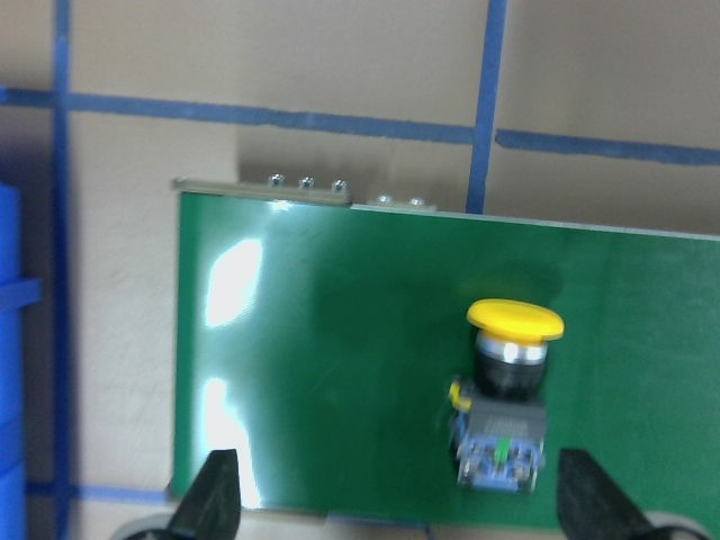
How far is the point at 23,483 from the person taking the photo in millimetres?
323

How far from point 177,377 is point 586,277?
19.9 cm

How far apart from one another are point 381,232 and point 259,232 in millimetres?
57

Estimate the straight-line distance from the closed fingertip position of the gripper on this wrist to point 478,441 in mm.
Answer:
90

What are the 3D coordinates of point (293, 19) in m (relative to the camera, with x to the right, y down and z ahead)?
(-0.039, -0.142, 0.293)

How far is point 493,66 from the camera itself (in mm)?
294

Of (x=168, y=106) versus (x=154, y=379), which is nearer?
(x=168, y=106)

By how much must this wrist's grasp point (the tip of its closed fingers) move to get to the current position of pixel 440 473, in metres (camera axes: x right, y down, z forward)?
(0.025, 0.040, 0.093)

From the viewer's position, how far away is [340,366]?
0.25 m

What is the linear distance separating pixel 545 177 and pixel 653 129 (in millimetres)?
66

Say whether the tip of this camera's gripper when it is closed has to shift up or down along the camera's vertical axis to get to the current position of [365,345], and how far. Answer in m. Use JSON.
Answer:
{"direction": "up", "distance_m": 0.022}

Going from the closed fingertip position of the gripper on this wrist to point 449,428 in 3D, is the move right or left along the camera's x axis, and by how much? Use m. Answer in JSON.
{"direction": "right", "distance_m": 0.029}

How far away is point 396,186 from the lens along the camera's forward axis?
304mm

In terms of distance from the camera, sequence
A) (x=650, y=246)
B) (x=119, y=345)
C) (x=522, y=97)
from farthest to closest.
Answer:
1. (x=119, y=345)
2. (x=522, y=97)
3. (x=650, y=246)

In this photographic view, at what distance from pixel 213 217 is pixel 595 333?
0.19 meters

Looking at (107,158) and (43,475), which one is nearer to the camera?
(107,158)

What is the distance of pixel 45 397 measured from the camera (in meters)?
0.32

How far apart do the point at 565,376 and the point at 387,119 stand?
0.550 feet

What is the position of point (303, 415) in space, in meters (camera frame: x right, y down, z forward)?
(-0.029, 0.069, 0.252)

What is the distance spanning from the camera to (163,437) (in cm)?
32.6

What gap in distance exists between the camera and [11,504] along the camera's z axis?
1.029 feet

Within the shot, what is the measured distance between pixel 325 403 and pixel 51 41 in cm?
25.6

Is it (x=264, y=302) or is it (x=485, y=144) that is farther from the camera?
(x=485, y=144)

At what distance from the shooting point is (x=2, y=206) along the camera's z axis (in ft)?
0.94

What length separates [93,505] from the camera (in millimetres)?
332

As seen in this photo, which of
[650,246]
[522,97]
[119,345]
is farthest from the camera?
[119,345]

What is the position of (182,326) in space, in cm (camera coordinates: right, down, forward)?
(-8.5, 2.6, 24.8)
